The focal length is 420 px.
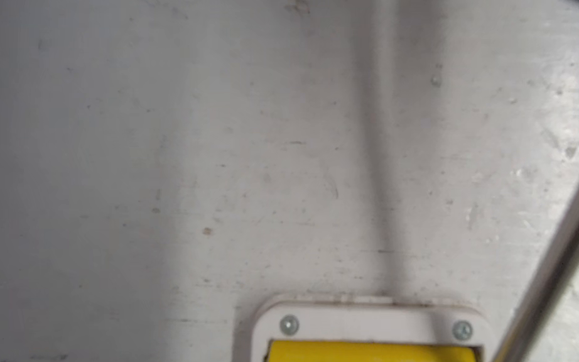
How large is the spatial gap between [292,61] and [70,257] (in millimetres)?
81

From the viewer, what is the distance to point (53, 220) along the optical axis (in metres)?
0.128

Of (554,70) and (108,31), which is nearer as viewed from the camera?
(554,70)

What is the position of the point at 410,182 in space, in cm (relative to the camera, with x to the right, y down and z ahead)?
(3.4, 0.1, 11.3)

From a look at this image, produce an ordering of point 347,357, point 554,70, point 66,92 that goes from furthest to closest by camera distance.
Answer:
point 66,92 → point 554,70 → point 347,357

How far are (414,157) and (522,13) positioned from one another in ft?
0.169

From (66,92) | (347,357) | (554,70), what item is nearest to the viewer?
(347,357)

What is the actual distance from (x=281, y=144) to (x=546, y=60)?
0.259ft

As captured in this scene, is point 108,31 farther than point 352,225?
Yes

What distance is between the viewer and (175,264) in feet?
0.392

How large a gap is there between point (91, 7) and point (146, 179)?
5.3 centimetres

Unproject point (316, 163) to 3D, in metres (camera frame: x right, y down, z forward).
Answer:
(0.009, -0.004, 0.119)

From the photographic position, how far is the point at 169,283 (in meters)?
0.119

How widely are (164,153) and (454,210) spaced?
0.270 ft

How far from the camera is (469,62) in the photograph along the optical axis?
118 mm

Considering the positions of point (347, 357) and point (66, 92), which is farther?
point (66, 92)

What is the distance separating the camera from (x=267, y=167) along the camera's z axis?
121 mm

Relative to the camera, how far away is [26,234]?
129 millimetres

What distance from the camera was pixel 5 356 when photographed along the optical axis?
0.123 meters

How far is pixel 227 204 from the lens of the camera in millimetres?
120

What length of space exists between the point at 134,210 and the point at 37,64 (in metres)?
0.052

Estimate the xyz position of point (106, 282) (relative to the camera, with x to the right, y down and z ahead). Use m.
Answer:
(-0.048, 0.027, 0.122)

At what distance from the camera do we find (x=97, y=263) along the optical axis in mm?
123
